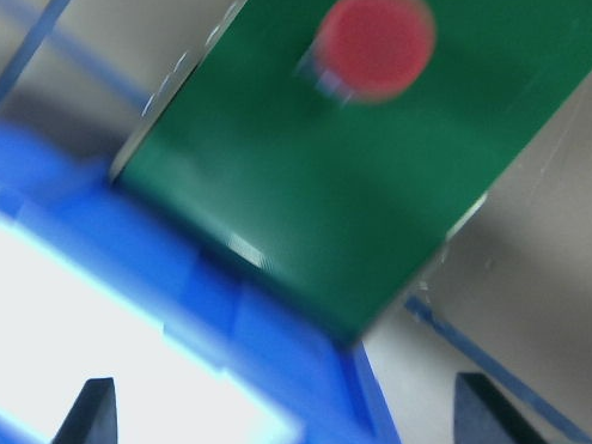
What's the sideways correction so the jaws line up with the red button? Right 3.8 centimeters
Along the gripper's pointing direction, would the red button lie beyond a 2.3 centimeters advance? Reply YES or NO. YES
